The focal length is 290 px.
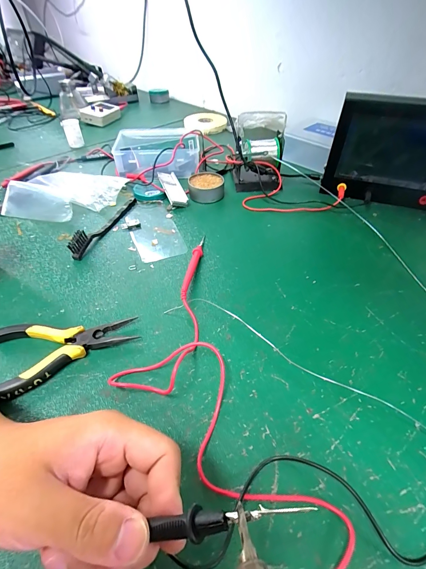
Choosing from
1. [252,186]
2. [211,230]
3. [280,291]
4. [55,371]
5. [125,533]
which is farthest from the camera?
[252,186]

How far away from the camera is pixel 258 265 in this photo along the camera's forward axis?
40.2 cm

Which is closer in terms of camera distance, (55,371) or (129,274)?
(55,371)

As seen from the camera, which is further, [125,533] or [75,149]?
[75,149]

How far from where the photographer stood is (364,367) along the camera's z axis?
295 mm

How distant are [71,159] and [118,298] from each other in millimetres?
461

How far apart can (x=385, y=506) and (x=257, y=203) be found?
0.437m

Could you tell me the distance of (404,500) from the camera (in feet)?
0.717

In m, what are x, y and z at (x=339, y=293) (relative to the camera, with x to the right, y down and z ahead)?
(0.160, 0.012, 0.368)

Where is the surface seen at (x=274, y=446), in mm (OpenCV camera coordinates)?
(52, 138, 245)

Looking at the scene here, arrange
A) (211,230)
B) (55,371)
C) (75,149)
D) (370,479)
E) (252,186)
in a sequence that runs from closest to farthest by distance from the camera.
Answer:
1. (370,479)
2. (55,371)
3. (211,230)
4. (252,186)
5. (75,149)

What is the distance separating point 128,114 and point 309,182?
2.002ft

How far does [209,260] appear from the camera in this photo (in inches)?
16.33

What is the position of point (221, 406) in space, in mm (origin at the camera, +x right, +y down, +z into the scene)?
(8, 113, 269)

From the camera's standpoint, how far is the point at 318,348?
31.1 centimetres

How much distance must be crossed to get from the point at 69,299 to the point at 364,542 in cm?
36.5

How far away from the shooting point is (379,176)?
19.84 inches

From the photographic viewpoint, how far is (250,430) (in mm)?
254

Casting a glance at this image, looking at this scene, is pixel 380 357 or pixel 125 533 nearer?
pixel 125 533

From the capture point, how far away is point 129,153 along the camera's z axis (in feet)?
1.801

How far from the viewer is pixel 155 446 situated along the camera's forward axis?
0.162 metres

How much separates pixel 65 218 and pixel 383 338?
0.488 m

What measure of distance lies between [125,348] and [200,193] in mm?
311
